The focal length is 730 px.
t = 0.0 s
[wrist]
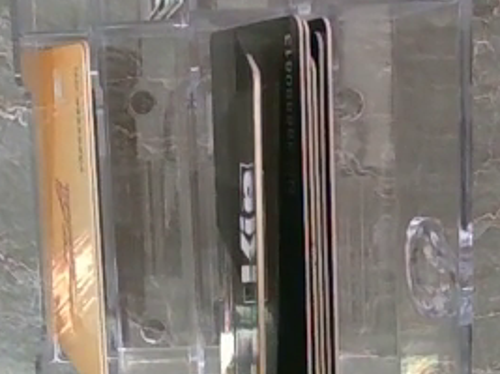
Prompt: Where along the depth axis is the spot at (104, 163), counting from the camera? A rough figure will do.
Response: approx. 17 cm

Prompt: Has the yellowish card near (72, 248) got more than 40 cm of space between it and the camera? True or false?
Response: false

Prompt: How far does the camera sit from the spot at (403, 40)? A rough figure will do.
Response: approx. 21 cm

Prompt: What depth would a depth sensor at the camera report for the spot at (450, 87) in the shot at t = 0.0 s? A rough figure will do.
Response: approx. 21 cm

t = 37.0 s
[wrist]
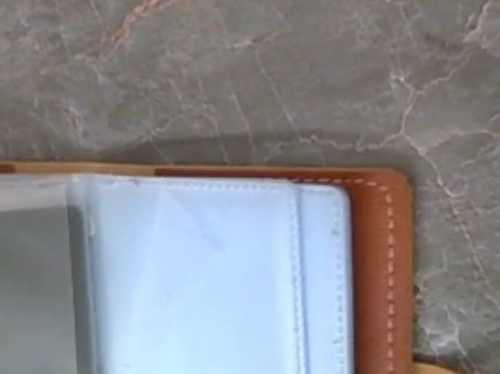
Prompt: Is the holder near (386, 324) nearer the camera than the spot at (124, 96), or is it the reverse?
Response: the holder near (386, 324)

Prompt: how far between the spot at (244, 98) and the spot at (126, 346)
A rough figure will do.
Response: approx. 6 cm

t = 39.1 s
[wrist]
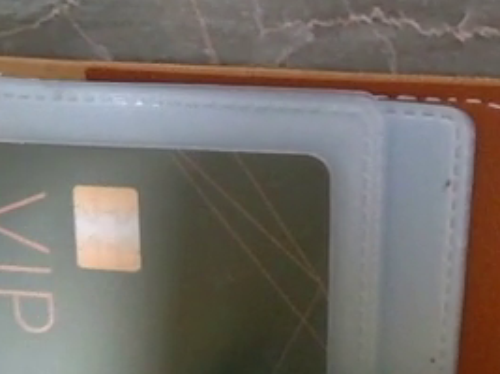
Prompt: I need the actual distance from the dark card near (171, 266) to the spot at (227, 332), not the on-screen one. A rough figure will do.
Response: approx. 1 cm

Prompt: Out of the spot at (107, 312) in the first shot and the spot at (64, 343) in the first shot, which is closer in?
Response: the spot at (107, 312) in the first shot

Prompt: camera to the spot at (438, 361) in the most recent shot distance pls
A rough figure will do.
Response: approx. 9 cm

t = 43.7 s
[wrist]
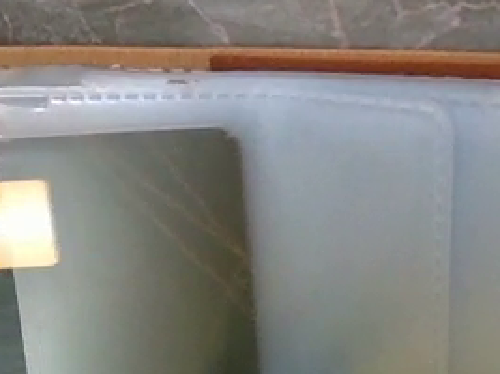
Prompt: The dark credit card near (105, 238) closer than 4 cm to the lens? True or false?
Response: false

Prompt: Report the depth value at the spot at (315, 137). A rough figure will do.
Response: approx. 8 cm

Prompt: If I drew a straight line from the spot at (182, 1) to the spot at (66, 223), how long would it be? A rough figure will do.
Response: approx. 3 cm

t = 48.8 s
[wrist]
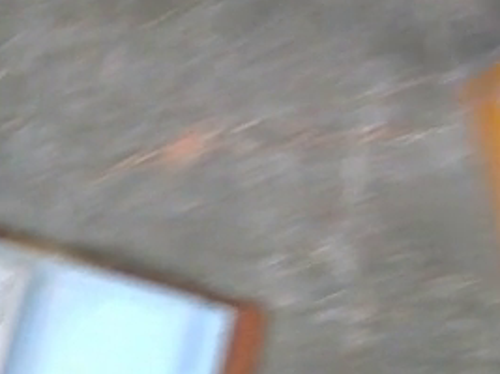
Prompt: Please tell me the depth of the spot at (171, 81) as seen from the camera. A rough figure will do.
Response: approx. 27 cm

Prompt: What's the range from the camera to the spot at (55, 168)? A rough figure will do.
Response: approx. 27 cm

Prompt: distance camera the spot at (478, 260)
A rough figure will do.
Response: approx. 24 cm

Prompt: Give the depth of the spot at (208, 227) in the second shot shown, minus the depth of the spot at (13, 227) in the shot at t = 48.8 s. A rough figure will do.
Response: -11 cm

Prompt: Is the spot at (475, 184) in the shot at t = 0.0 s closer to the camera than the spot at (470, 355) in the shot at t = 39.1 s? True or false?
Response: false

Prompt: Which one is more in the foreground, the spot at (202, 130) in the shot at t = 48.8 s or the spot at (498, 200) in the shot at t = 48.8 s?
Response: the spot at (498, 200) in the shot at t = 48.8 s

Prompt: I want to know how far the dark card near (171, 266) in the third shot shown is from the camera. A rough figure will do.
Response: approx. 9 cm

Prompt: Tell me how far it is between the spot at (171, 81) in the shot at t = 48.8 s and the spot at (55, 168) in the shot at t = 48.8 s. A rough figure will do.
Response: approx. 5 cm

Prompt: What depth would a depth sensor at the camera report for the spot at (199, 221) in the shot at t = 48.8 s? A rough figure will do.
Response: approx. 26 cm

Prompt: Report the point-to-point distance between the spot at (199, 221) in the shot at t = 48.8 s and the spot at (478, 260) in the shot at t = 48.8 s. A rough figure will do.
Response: approx. 10 cm

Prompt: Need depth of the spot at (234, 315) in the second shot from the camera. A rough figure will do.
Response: approx. 16 cm

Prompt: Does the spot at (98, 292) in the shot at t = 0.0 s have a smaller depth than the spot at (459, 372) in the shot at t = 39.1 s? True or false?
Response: false

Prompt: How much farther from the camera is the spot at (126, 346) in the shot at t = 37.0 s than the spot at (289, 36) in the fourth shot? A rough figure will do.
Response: 9 cm

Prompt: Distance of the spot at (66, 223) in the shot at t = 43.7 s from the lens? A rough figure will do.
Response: approx. 9 cm

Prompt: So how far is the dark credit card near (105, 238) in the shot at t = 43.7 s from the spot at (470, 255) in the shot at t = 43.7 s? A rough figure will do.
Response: approx. 4 cm

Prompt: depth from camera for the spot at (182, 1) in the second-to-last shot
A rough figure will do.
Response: approx. 9 cm

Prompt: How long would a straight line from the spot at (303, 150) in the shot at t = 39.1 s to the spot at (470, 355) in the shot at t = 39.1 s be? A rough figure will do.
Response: approx. 3 cm

